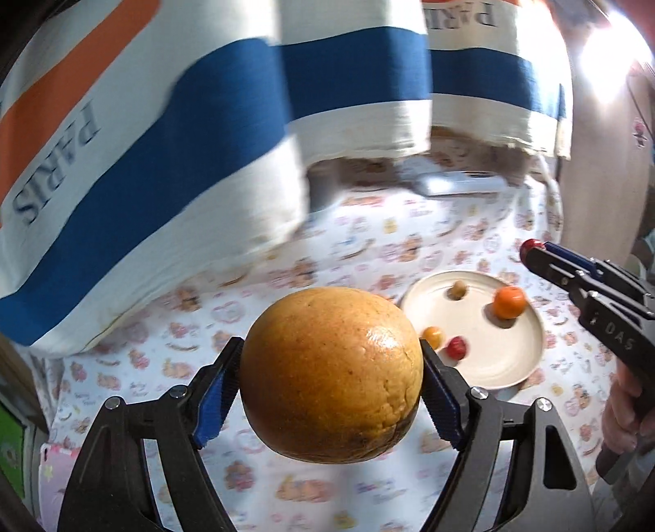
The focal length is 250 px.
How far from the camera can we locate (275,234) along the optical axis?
0.418 ft

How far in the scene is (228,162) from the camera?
0.336 feet

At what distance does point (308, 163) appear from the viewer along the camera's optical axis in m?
0.185

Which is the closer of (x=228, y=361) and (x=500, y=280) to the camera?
(x=228, y=361)

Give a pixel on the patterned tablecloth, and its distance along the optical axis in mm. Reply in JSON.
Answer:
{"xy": [368, 245], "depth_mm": 270}

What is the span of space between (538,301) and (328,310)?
0.438m

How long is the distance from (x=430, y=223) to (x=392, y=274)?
0.259 feet

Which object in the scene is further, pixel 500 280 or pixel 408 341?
pixel 500 280

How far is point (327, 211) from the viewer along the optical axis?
248 mm

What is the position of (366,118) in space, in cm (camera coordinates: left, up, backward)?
(-3.0, 11.6, -16.0)

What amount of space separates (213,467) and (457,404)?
235 mm

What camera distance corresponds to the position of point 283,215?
12.7 centimetres

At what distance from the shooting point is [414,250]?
294 millimetres

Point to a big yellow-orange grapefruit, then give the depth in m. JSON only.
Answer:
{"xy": [331, 374], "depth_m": 0.073}

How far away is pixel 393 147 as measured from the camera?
168mm

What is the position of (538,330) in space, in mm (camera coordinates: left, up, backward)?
(-268, -71, -226)

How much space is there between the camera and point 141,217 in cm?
13.6

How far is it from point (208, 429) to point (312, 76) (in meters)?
0.209

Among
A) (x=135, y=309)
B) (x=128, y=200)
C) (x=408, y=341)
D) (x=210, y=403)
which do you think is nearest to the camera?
(x=210, y=403)
